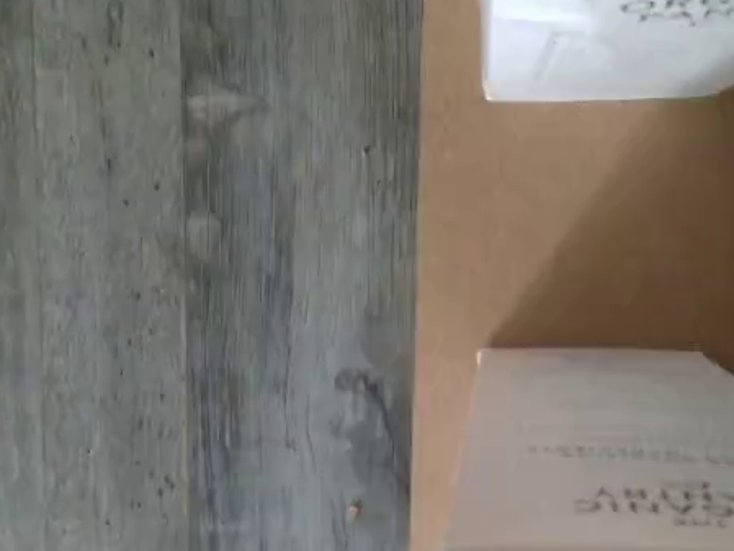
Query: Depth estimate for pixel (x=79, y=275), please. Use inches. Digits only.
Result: 15
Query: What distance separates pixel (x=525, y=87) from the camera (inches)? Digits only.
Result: 10
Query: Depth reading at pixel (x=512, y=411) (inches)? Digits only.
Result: 8
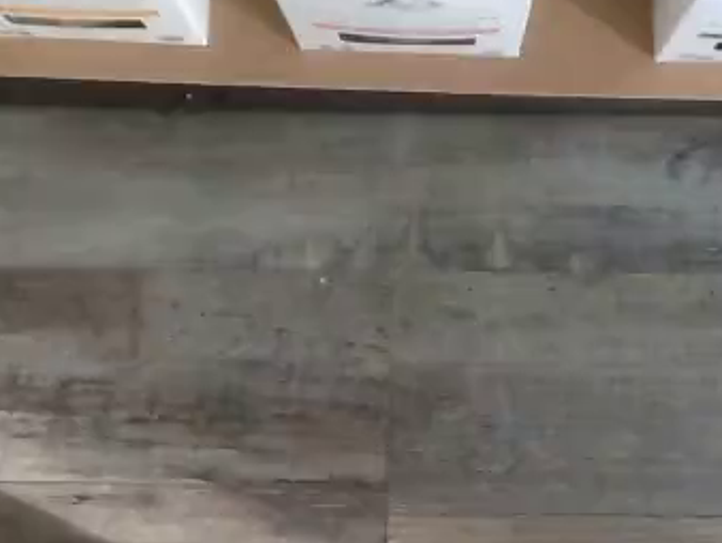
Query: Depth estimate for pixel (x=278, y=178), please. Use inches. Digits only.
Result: 30
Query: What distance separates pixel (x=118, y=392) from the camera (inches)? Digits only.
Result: 30
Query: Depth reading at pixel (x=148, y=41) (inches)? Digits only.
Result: 28
